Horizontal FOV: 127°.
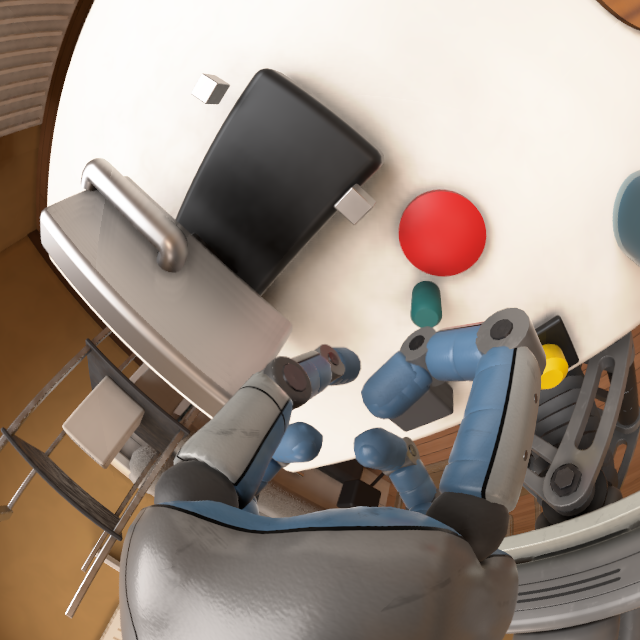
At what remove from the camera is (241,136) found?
152 millimetres

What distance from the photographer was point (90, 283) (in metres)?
0.108

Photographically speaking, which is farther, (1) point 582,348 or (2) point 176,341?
(1) point 582,348

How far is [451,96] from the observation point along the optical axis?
0.407 ft

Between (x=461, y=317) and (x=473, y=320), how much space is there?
0.035ft

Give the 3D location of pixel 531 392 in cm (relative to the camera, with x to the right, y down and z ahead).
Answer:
(4.2, 1.4, 4.5)

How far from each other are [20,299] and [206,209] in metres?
2.614

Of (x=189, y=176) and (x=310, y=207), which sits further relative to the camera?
(x=189, y=176)

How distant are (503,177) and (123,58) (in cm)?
34.1

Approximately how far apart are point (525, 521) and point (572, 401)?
3351mm

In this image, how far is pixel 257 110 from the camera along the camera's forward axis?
13.9cm

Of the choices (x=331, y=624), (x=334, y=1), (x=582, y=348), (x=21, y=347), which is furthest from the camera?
(x=21, y=347)

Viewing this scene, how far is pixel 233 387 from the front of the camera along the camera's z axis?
5.03 inches

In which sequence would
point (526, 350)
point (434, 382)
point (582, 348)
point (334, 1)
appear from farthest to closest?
point (582, 348) > point (334, 1) > point (434, 382) > point (526, 350)

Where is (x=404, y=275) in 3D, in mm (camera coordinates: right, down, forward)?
(63, -33, 206)

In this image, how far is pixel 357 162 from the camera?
0.145m

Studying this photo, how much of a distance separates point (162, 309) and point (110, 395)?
77.2 centimetres

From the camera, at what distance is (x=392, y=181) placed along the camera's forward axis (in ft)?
0.556

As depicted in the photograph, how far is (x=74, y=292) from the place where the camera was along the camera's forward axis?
1784 mm

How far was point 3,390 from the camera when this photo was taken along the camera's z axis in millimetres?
1075

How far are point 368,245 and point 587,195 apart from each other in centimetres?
16.9

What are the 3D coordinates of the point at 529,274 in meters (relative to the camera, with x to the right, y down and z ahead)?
(0.153, -0.033, 0.171)

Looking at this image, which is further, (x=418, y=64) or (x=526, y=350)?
(x=418, y=64)
